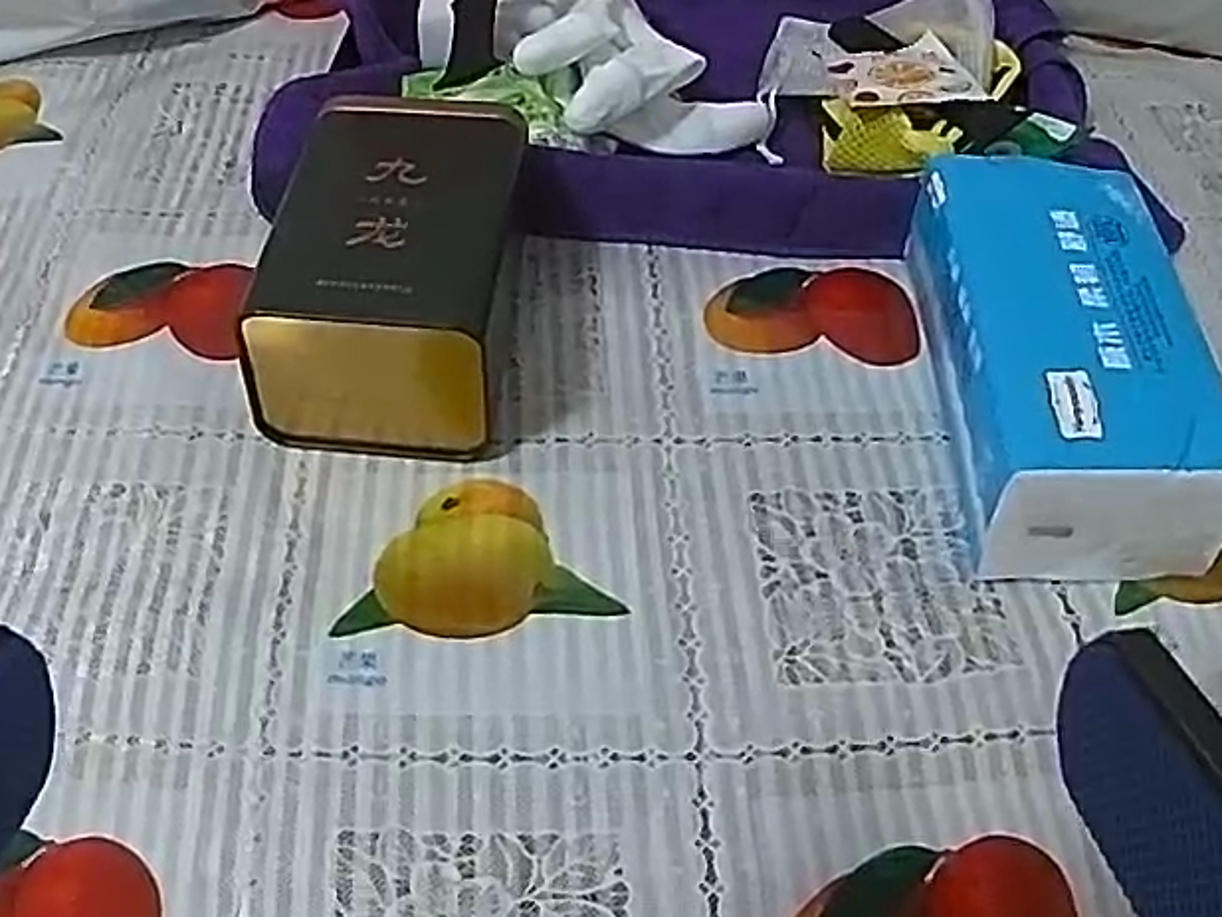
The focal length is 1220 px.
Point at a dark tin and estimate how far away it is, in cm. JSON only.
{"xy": [391, 284], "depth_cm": 37.5}
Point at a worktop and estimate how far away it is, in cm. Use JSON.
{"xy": [579, 700], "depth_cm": 33.6}
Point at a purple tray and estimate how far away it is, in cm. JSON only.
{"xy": [698, 204], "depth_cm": 47.4}
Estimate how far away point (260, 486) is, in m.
0.396
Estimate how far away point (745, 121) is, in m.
0.521
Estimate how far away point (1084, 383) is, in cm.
35.2
